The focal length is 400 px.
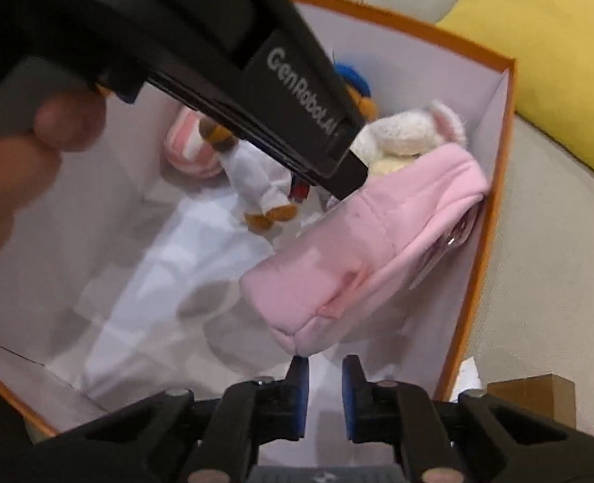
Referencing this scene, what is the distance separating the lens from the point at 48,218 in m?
0.204

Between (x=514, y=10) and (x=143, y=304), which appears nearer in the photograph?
(x=143, y=304)

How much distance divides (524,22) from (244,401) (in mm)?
433

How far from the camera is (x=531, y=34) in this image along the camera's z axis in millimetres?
315

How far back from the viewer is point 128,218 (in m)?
0.270

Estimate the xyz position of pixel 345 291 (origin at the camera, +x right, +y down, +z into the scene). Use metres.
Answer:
(0.019, 0.019, 0.154)

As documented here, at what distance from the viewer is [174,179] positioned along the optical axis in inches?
11.13

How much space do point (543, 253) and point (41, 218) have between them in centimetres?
36.2

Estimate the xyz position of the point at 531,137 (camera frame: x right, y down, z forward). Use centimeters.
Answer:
(23.4, -11.2, 34.2)

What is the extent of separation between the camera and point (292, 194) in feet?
0.736

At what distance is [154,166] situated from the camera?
27.3 centimetres

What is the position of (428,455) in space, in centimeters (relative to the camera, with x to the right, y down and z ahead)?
(2.2, 3.7, 5.9)

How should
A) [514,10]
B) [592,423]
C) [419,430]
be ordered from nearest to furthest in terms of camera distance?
[419,430]
[592,423]
[514,10]

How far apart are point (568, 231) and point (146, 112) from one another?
1.153 ft

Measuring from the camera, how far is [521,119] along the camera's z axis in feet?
1.166

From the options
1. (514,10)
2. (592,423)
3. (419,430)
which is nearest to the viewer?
(419,430)

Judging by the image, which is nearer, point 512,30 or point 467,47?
point 467,47

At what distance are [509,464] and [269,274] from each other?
123 mm

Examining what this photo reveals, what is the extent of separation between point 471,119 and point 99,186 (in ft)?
0.830

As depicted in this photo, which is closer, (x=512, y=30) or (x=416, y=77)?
(x=416, y=77)

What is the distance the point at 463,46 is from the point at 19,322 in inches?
13.07

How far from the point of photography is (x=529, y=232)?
0.287 meters

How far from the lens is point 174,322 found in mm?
242
